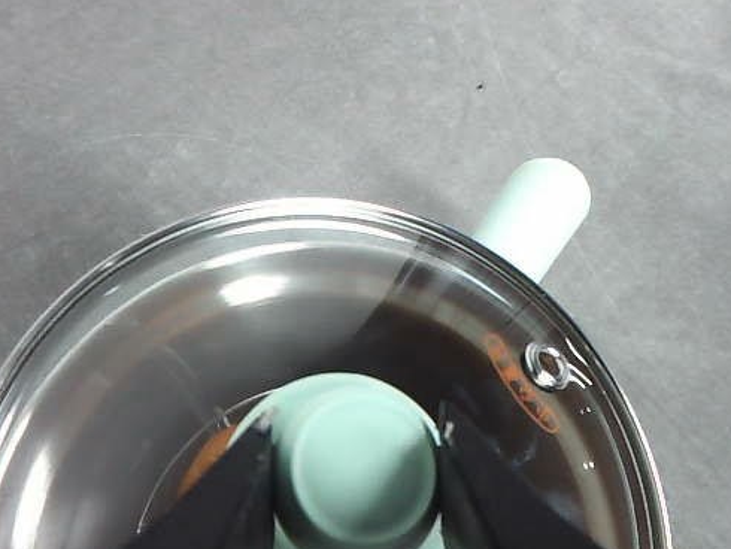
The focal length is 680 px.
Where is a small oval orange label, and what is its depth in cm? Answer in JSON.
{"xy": [525, 394], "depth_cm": 17.4}
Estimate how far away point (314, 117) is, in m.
0.412
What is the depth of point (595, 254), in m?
0.379
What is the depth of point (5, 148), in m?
0.380
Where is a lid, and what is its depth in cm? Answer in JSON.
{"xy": [246, 300], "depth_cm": 17.9}
